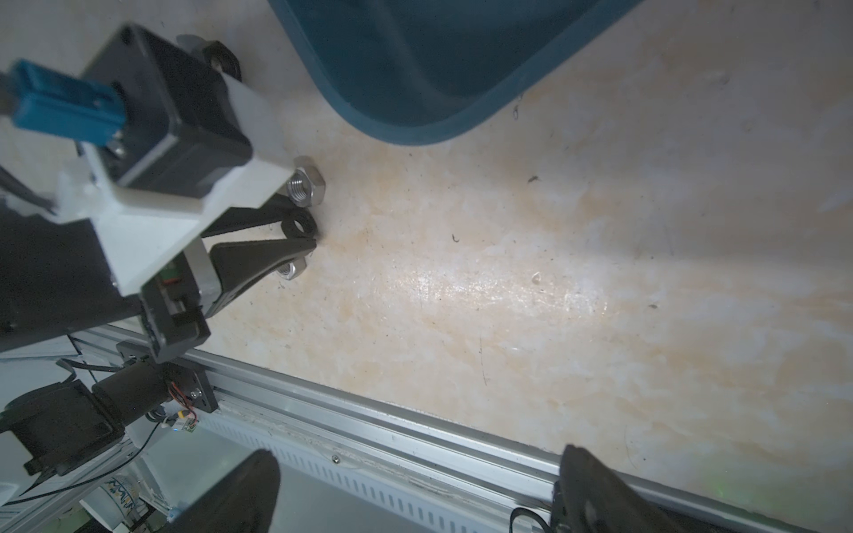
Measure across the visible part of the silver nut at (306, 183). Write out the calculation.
Real size ≈ 2.9 cm
Opposite edges: (298, 206), (314, 164)
Apparent size = √((314 - 298)² + (206 - 164)²) = 45 px
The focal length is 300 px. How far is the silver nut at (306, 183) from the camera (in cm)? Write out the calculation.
Distance = focal length × real size / apparent size = 300 × 2.9 / 45 = 19.3 cm
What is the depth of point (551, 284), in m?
0.17
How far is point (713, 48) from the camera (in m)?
0.11
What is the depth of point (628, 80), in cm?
12.2
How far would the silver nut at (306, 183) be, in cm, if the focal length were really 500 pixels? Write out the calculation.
Distance = focal length × real size / apparent size = 500 × 2.9 / 45 = 32.2 cm
